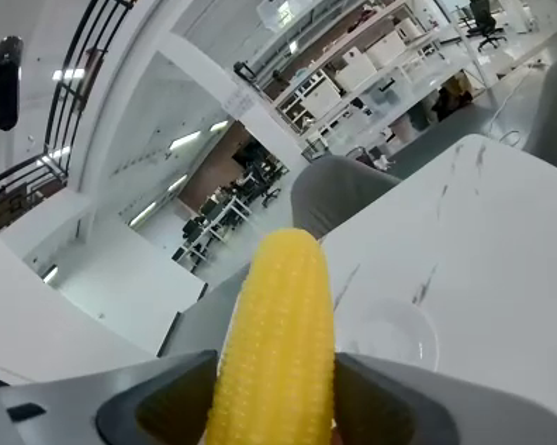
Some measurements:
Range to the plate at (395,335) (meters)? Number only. 0.2
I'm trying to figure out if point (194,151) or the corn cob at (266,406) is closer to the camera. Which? corn cob at (266,406)
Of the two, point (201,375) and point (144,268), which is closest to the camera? point (201,375)
